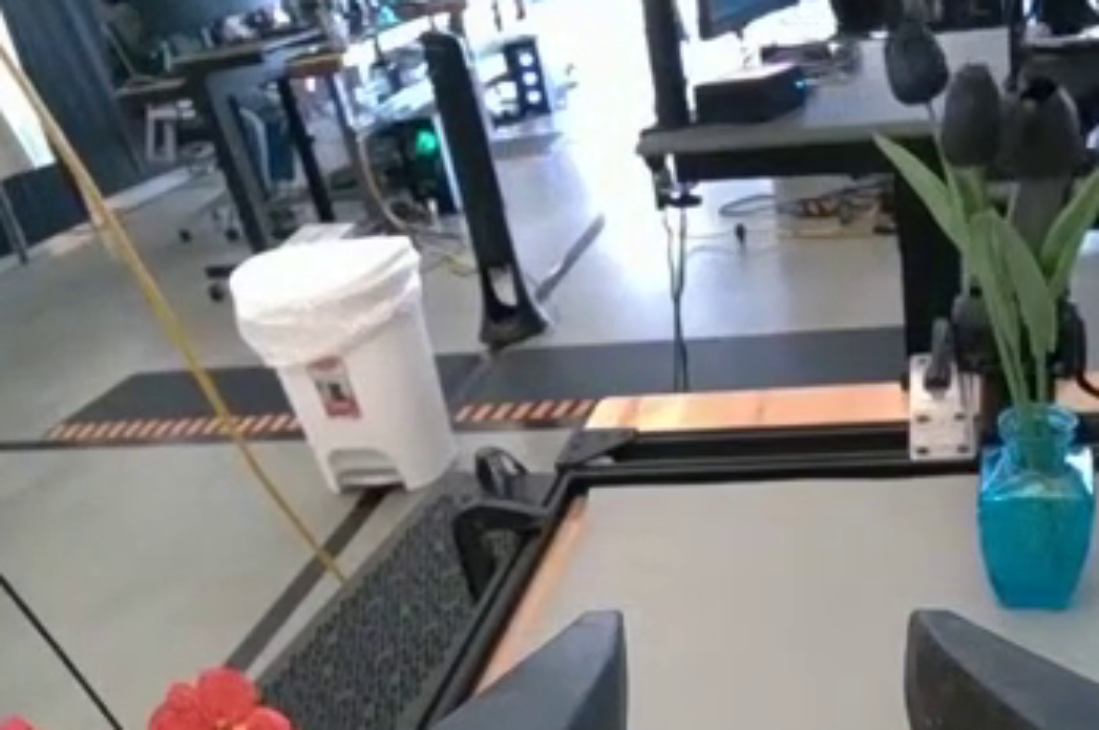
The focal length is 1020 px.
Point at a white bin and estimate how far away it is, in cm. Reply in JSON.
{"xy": [329, 297], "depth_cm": 232.6}
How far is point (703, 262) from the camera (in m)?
3.721
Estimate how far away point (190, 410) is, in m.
3.276
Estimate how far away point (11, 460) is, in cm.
319.1
